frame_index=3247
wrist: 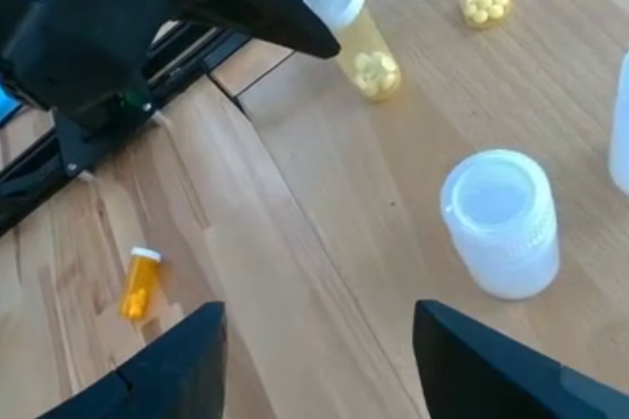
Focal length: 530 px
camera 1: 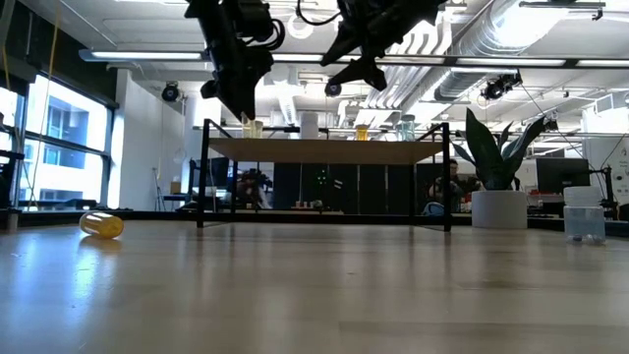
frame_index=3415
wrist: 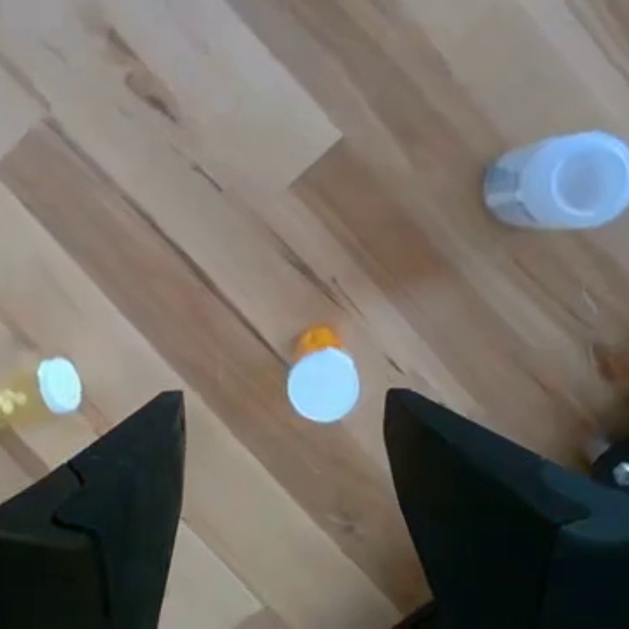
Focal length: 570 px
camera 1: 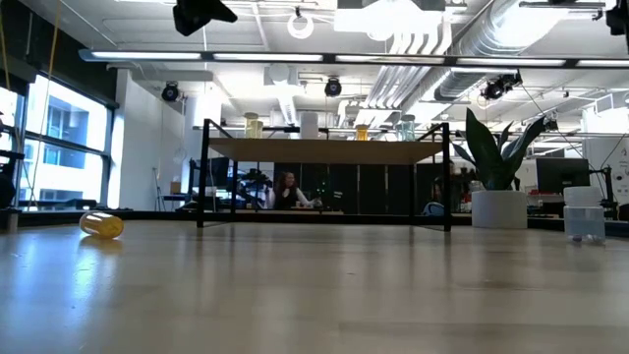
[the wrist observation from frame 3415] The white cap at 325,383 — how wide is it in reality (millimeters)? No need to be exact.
26
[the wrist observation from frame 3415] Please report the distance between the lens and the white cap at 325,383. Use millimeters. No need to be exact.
209
